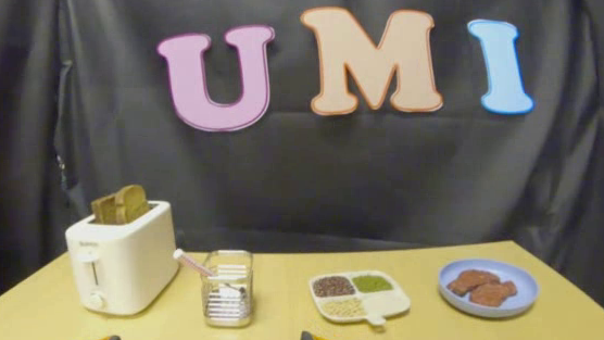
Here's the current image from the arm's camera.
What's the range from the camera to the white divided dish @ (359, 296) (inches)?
I'd estimate 21.1 in.
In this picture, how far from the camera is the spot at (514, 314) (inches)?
About 18.6 in from the camera.
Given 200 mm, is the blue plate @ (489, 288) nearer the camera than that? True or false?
False
